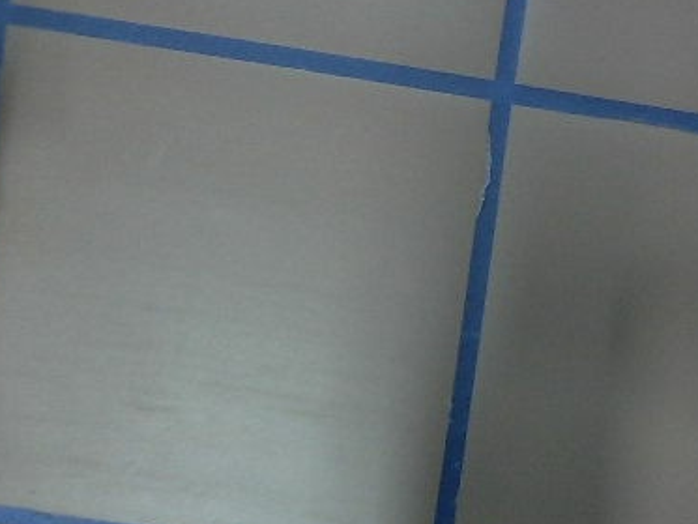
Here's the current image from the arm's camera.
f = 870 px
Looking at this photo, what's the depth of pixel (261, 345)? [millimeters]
421 millimeters.
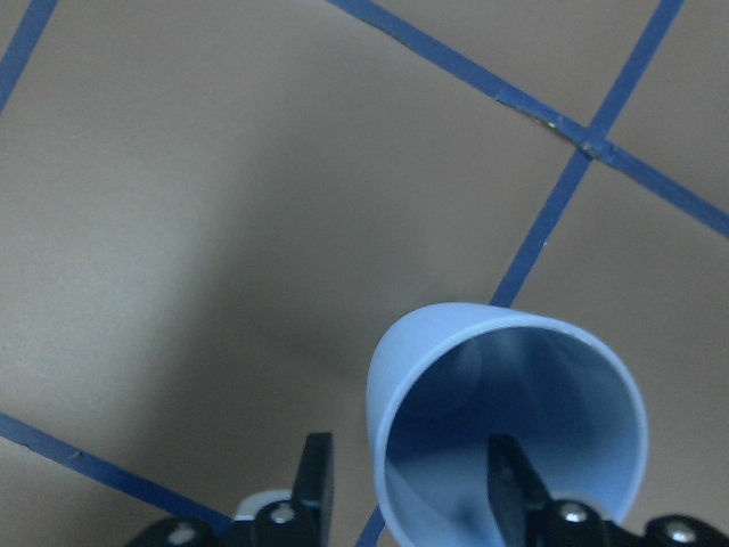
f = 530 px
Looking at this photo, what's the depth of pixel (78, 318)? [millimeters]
235 millimeters.
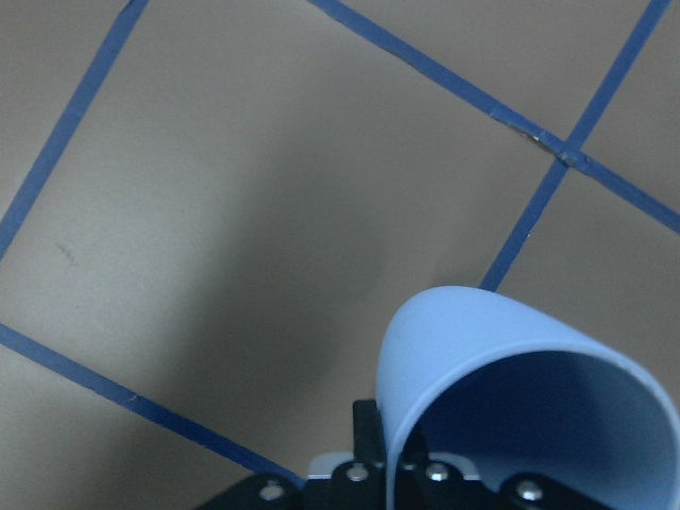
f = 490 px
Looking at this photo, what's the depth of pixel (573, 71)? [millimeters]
276 millimeters.
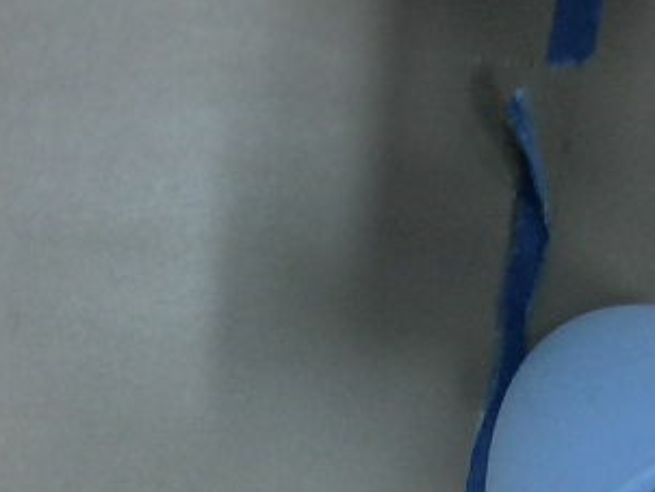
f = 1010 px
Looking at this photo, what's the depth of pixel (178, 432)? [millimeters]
225 millimeters.
